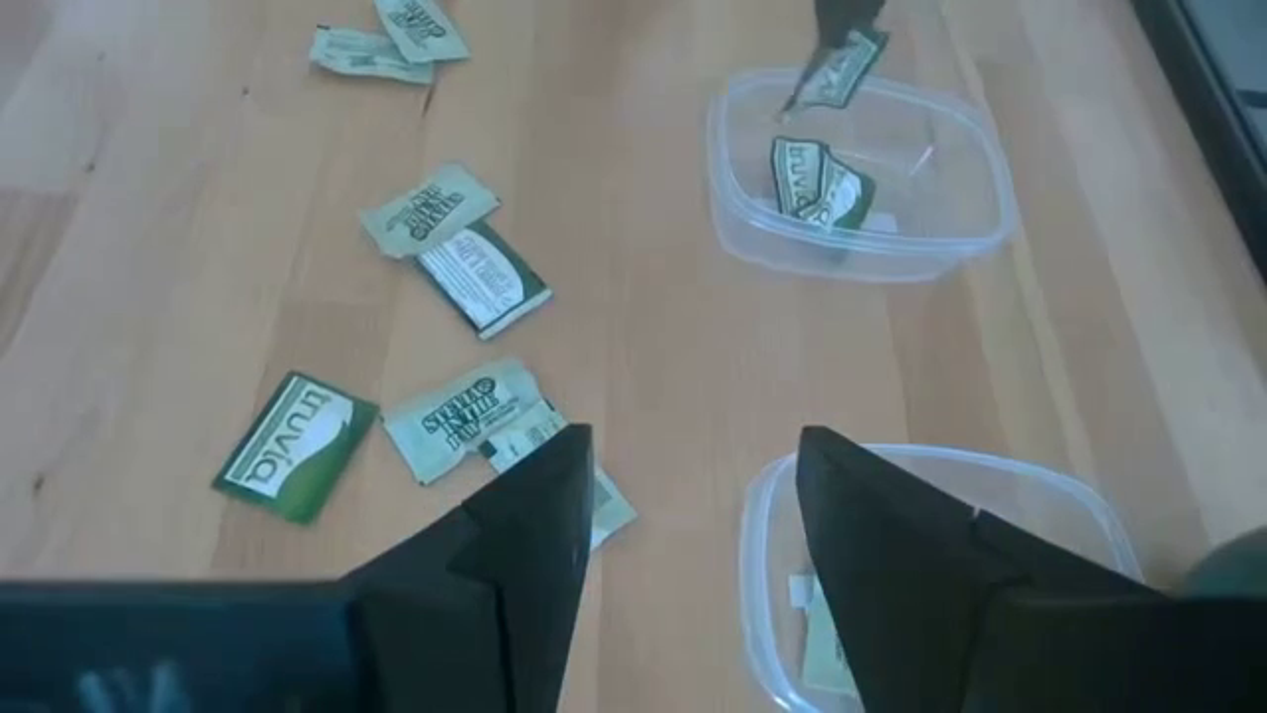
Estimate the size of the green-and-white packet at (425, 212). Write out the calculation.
True size: about 5.7 cm
Endpoints: (376, 241), (479, 183)
Size in the image = sqrt((479 - 376)^2 + (241 - 183)^2) = 118 px
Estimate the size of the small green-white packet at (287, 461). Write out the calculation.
True size: about 5.1 cm
Endpoints: (261, 505), (332, 386)
Size in the image = sqrt((332 - 261)^2 + (505 - 386)^2) = 139 px
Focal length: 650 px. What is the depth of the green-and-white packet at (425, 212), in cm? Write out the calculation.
Depth = focal length * true size / size in the image = 650 * 5.7 / 118 = 31.4 cm
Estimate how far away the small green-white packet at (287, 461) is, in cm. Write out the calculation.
Depth = focal length * true size / size in the image = 650 * 5.1 / 139 = 23.8 cm
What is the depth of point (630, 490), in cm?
26.4
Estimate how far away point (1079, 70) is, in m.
0.433
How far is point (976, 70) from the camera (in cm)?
41.5
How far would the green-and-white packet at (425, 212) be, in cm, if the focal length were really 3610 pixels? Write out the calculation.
Depth = focal length * true size / size in the image = 3610 * 5.7 / 118 = 174.4 cm
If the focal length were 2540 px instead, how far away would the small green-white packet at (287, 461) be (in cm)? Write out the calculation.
Depth = focal length * true size / size in the image = 2540 * 5.1 / 139 = 93.2 cm
